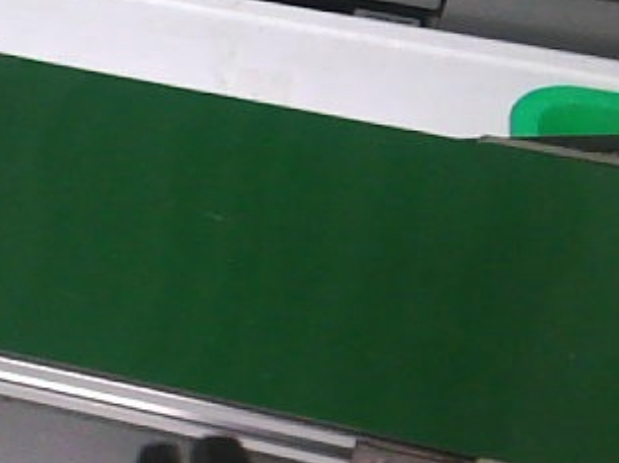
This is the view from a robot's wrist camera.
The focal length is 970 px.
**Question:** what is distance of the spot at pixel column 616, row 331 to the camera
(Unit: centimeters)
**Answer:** approx. 34.1 cm

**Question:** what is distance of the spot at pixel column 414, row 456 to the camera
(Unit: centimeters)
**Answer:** approx. 29.6 cm

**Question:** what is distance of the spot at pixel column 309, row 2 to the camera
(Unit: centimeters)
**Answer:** approx. 58.5 cm

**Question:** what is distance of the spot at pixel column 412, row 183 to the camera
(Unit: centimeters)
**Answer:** approx. 37.9 cm

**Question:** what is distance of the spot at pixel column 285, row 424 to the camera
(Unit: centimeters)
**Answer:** approx. 29.8 cm

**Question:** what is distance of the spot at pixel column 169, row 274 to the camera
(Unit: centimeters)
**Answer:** approx. 32.9 cm

